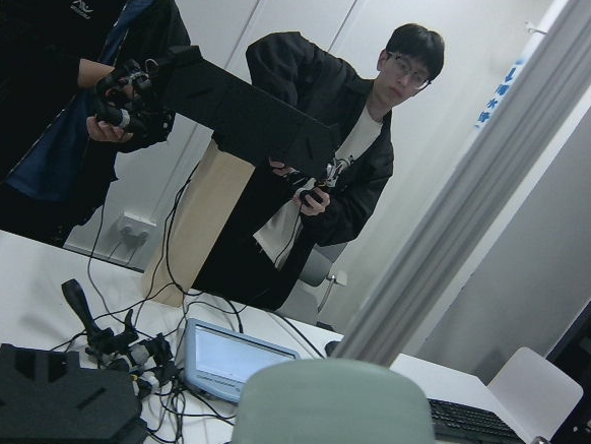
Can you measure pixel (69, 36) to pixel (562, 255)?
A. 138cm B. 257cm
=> B
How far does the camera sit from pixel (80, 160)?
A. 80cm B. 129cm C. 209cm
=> B
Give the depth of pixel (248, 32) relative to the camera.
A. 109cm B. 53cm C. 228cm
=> C
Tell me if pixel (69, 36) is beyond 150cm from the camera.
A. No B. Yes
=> A
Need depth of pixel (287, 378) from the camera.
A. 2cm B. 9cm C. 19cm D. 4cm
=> C
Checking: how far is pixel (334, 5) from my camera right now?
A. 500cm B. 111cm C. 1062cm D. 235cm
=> D
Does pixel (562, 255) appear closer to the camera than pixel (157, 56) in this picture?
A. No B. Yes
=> A
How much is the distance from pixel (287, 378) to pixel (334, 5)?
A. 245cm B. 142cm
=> A
